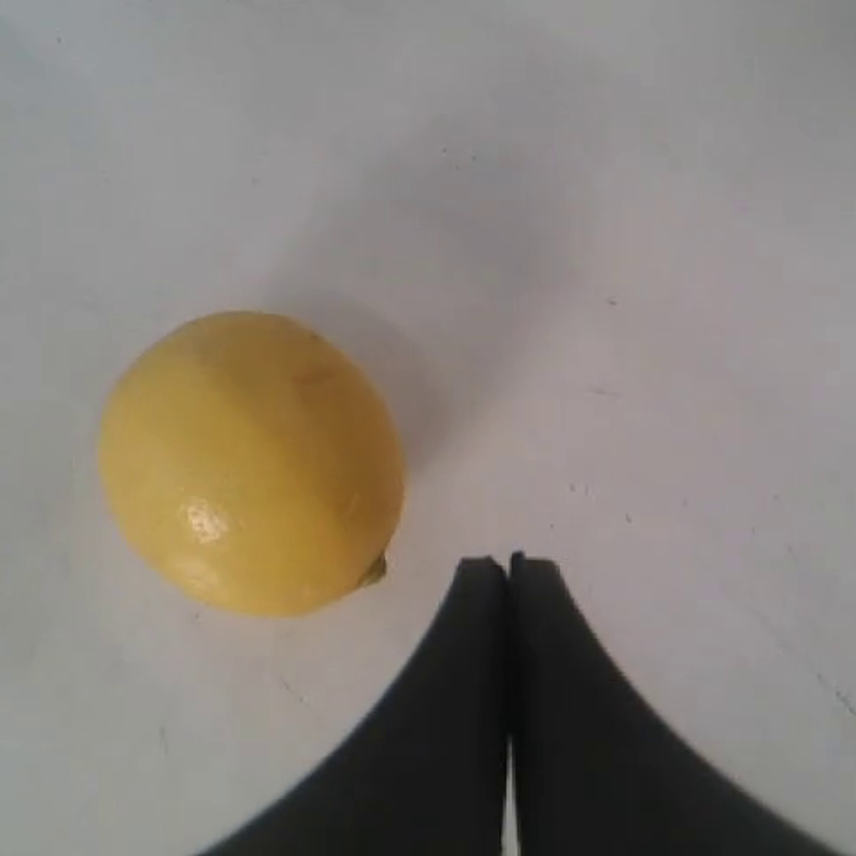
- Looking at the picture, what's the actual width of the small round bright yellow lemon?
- Roughly 56 millimeters
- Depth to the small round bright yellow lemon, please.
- Roughly 161 millimeters
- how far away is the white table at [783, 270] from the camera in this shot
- Roughly 255 millimeters
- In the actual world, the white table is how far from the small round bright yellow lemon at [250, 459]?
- Roughly 166 millimeters
